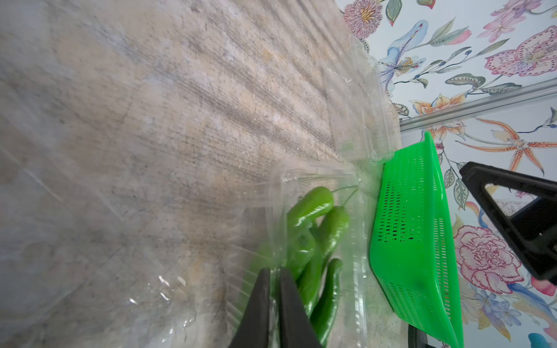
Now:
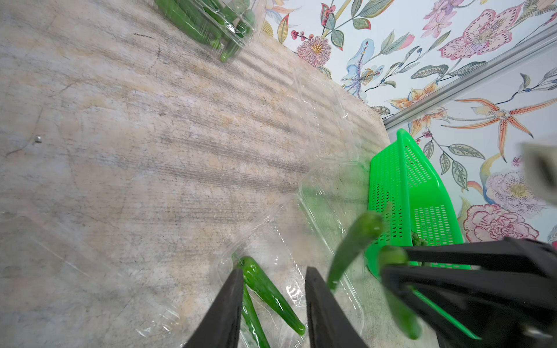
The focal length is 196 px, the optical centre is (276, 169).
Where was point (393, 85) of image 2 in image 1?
[424, 85]
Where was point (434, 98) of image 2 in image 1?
[456, 111]
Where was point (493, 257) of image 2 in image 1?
moved
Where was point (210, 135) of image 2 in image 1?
[247, 65]
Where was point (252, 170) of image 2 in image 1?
[285, 125]
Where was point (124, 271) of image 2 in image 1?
[117, 207]
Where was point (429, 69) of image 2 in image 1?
[466, 78]
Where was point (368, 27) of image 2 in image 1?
[431, 5]
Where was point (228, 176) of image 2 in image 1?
[260, 123]
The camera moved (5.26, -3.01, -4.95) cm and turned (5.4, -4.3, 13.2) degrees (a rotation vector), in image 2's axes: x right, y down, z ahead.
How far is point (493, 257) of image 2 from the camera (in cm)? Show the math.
Match in image 1: it moved, so can't triangulate
Depth ~ 12.3 cm
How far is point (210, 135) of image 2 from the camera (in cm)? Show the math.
Match in image 1: (247, 65)
Lens distortion: small, but non-square pixels can throw off triangulation
Depth ~ 25.5 cm
